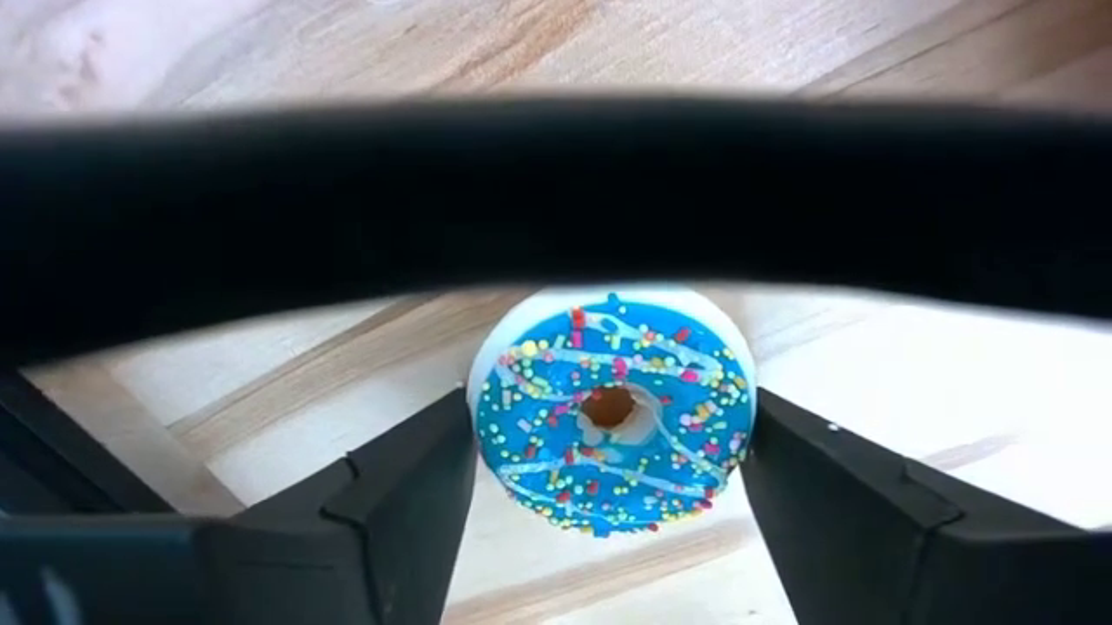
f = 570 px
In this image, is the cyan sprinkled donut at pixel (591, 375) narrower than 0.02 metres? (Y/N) N
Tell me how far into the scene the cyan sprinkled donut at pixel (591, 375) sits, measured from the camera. 0.089 metres
